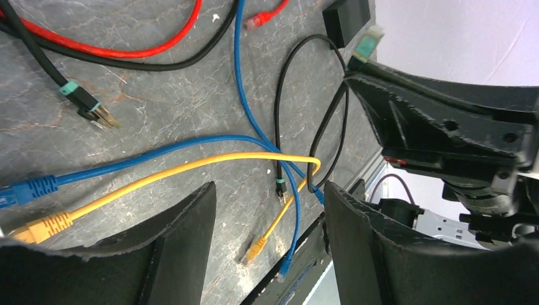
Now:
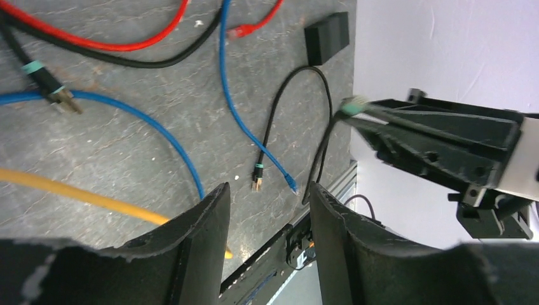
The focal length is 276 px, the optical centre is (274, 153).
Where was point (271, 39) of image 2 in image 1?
[290, 24]
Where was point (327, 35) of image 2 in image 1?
[346, 13]
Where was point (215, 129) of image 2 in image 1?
[242, 125]
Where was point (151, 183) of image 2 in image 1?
[187, 186]
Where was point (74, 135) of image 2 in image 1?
[108, 147]
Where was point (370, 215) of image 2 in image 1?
[407, 196]
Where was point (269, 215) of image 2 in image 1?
[304, 206]
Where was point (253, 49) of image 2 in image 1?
[273, 37]
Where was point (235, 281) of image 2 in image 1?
[277, 274]
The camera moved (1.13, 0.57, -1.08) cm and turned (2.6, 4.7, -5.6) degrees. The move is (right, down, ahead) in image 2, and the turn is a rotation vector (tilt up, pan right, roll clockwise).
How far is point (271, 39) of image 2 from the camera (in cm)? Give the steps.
Match in image 1: (290, 24)
Lens distortion: small
Corrected for the turn = (290, 24) rotated by (-2.6, -4.7, 5.6) degrees = (279, 40)
Shift in x = 279 - 271 = 8 px, too small to triangulate
Estimated depth ~ 41.1 cm
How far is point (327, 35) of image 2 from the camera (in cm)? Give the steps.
Match in image 1: (346, 13)
Lens distortion: small
Corrected for the turn = (346, 13) rotated by (-2.6, -4.7, 5.6) degrees = (333, 37)
Shift in x = 333 - 327 = 6 px, too small to triangulate
Estimated depth ~ 49.5 cm
